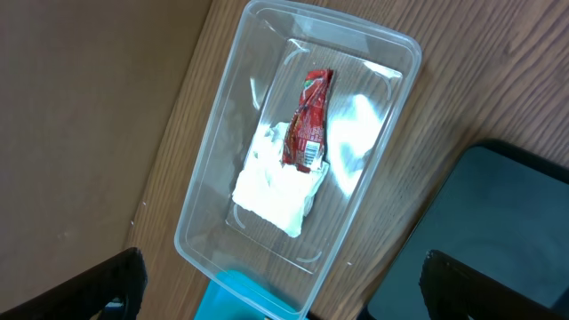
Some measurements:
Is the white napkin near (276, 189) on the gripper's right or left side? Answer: left
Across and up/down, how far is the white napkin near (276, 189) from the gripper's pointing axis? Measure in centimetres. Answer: left by 1.0 centimeters, down by 13.5 centimeters
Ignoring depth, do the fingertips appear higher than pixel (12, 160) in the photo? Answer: no
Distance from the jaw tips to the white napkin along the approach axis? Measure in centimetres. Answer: 27.7 centimeters
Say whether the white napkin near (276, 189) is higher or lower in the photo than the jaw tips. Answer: higher
